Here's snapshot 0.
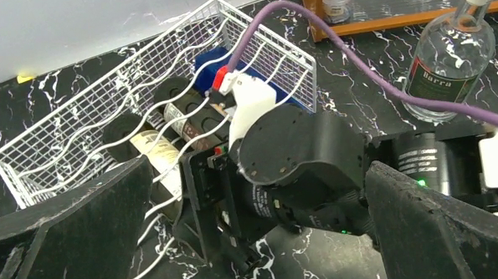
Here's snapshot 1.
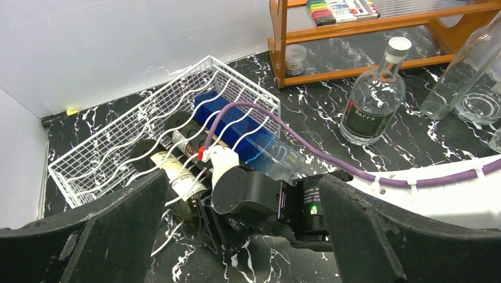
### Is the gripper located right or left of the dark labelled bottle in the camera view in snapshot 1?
Left.

